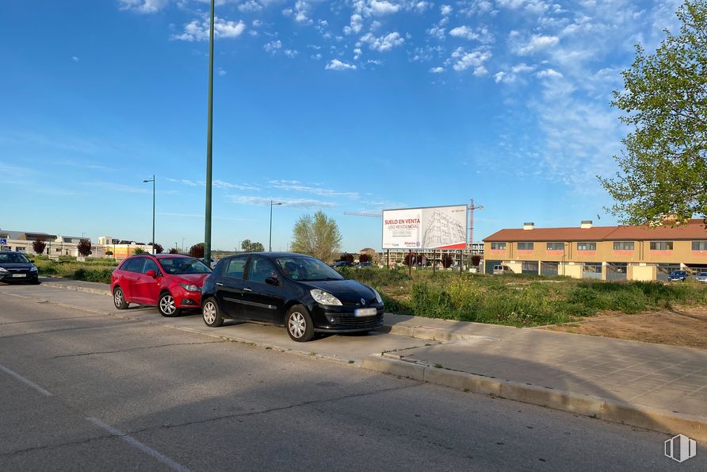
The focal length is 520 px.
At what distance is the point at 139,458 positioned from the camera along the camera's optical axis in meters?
3.99

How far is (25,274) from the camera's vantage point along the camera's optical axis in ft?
79.4

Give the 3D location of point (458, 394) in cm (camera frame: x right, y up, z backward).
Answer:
(126, -191, -622)

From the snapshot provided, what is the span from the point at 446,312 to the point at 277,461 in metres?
8.96

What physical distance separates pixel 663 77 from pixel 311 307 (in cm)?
927

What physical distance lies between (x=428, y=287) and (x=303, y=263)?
5294 mm

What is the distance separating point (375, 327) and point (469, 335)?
1.74m

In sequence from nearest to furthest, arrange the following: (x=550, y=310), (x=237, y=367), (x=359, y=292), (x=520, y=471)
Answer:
(x=520, y=471) < (x=237, y=367) < (x=359, y=292) < (x=550, y=310)

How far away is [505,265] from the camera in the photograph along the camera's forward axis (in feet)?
258

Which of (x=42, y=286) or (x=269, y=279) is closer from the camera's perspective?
(x=269, y=279)

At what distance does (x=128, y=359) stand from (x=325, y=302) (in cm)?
323

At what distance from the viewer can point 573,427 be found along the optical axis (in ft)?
16.7

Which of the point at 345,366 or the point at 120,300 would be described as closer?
the point at 345,366

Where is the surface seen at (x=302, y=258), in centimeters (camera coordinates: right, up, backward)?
(-105, -46, -1062)

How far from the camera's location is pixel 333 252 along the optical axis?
227 feet

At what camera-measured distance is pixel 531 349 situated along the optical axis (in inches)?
327

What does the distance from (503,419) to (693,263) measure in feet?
234

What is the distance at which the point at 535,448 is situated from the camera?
4.46 metres

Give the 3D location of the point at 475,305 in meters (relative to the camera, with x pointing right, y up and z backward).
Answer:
(3.10, -1.74, -13.08)

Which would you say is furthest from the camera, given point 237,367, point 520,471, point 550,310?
point 550,310

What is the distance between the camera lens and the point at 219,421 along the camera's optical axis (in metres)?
4.97

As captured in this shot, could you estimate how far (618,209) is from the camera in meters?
13.0

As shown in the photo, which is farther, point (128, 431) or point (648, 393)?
point (648, 393)
